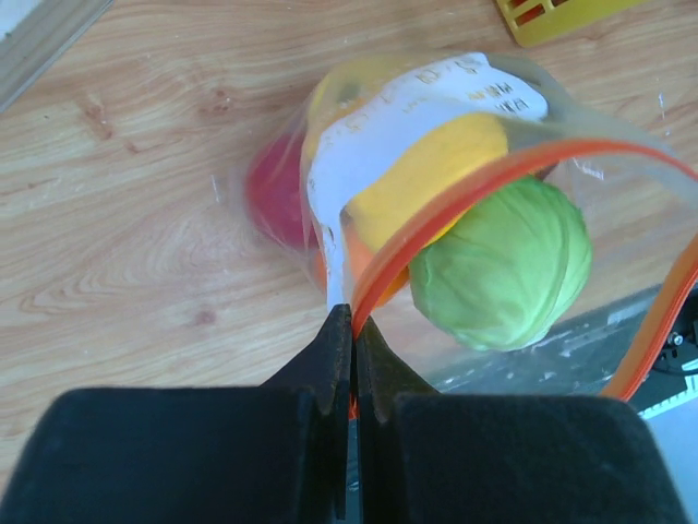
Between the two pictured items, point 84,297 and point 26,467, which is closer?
point 26,467

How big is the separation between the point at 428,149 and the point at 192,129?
0.236 metres

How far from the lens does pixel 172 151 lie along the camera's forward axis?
32.7 cm

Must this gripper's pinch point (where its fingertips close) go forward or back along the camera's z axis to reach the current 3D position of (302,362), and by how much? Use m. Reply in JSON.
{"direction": "back", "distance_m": 0.055}

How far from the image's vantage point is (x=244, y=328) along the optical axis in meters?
0.357

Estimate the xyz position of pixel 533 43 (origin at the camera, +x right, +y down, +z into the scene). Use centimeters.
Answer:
(14.6, -18.2, 34.5)

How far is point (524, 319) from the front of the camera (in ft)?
0.679

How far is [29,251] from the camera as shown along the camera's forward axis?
0.317 meters

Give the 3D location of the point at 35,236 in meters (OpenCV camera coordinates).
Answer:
(-0.241, -0.022, 0.316)

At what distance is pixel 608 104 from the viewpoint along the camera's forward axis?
0.395 m

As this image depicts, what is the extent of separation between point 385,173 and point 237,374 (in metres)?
0.261

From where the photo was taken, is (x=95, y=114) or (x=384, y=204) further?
(x=95, y=114)

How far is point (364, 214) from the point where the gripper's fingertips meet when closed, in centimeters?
3.9

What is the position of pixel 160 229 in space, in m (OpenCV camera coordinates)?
(-0.153, -0.028, 0.333)

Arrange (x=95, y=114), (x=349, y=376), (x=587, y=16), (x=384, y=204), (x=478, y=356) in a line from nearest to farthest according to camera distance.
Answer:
(x=349, y=376), (x=384, y=204), (x=587, y=16), (x=95, y=114), (x=478, y=356)

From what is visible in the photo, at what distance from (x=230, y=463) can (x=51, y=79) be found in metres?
0.376

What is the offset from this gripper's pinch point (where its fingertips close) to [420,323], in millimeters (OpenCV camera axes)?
(59, 34, 238)

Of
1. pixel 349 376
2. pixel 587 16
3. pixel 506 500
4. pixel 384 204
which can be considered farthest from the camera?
pixel 587 16

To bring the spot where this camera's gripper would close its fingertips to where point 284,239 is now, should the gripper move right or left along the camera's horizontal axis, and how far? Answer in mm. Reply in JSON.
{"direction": "left", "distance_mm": 55}

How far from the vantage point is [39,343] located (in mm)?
327

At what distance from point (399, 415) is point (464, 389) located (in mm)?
396

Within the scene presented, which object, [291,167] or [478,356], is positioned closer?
[291,167]

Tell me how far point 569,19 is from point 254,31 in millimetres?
231

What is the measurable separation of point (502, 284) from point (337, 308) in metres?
0.096

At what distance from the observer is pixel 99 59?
0.308 m

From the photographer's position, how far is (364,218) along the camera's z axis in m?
0.159

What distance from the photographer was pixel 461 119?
0.166m
